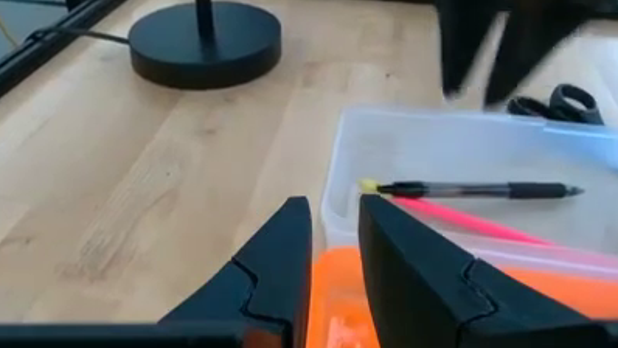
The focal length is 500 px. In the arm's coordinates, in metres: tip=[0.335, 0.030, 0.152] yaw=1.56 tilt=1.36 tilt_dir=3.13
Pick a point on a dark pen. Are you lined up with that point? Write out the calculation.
Dark pen: at (483, 191)
Going straight down, the gripper lands: below the picture
Error right in the picture ≈ 0.127 m
Error up in the picture ≈ 0.182 m
Picture right, in the arm's axes = (cos(yaw), sin(yaw)) = (cos(1.56), sin(1.56)) = (0.011, 1.000)
Picture up, in the arm's axes = (-sin(yaw), cos(yaw)) = (-1.000, 0.011)
Move = error right × picture right + error up × picture up = 0.127 × (0.011, 1.000) + 0.182 × (-1.000, 0.011) = (-0.181, 0.129) m
Target = tip + move = (0.335, 0.030) + (-0.181, 0.129) = (0.154, 0.159) m
Distance to move = √((-0.181)² + 0.129²) = 0.222 m
Lined up (within 0.02 m)? 0.222 ≥ 0.02, so no
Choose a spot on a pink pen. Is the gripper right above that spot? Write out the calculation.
Pink pen: at (483, 229)
Going straight down, the gripper lands: below the picture
Error right in the picture ≈ 0.116 m
Error up in the picture ≈ 0.148 m
Picture right, in the arm's axes = (cos(yaw), sin(yaw)) = (cos(1.56), sin(1.56)) = (0.011, 1.000)
Picture up, in the arm's axes = (-sin(yaw), cos(yaw)) = (-1.000, 0.011)
Move = error right × picture right + error up × picture up = 0.116 × (0.011, 1.000) + 0.148 × (-1.000, 0.011) = (-0.147, 0.118) m
Target = tip + move = (0.335, 0.030) + (-0.147, 0.118) = (0.188, 0.148) m
Distance to move = √((-0.147)² + 0.118²) = 0.189 m
Lined up (within 0.02 m)? 0.189 ≥ 0.02, so no
